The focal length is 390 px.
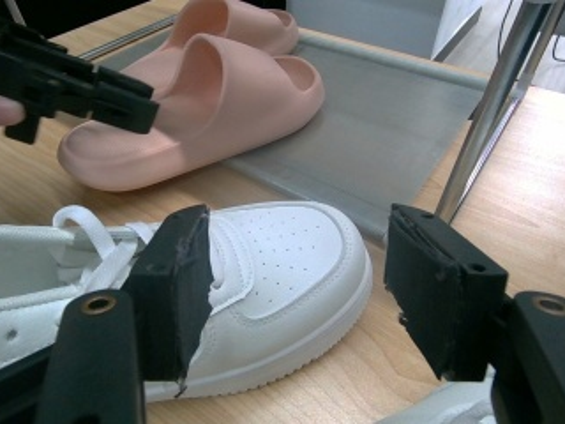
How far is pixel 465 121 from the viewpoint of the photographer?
0.38m

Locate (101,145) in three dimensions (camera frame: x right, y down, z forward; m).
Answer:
(-0.137, -0.050, 0.284)

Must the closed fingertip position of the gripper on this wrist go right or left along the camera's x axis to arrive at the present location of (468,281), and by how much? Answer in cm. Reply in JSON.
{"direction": "right", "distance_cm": 2.9}

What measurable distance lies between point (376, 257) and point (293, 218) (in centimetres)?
8.3

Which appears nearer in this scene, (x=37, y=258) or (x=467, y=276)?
(x=467, y=276)

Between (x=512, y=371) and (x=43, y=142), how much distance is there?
421 mm

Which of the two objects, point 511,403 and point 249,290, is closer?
point 511,403

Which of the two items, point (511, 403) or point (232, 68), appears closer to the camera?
point (511, 403)

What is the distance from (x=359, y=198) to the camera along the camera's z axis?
0.31 m

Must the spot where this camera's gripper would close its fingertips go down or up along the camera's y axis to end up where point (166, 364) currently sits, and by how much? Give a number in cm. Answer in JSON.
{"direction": "down", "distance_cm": 2.4}

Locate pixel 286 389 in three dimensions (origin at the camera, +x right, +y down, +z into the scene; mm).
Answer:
(2, 97, 210)

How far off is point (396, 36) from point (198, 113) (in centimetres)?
162.3

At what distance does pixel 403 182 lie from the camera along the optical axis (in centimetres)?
31.9

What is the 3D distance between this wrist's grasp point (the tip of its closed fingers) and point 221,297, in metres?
0.07

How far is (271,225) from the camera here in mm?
212

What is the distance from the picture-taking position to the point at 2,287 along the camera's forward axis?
0.594 feet

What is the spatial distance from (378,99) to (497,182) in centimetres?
14.8

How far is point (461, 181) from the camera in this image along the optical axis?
0.21m

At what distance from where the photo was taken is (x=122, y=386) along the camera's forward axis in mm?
51

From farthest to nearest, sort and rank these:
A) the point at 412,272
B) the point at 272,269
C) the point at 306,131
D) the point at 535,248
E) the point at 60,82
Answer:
the point at 306,131 → the point at 535,248 → the point at 60,82 → the point at 272,269 → the point at 412,272

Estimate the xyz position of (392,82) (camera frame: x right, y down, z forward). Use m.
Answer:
(0.122, -0.144, 0.430)

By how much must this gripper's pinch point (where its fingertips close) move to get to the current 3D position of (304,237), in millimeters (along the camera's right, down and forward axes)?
(8, 7, 95)

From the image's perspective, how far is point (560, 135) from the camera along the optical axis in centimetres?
36.4

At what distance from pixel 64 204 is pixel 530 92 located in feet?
1.54

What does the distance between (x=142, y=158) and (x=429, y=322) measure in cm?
25.4

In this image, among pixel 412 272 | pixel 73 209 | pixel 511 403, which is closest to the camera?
pixel 511 403

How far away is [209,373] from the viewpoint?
0.18 m
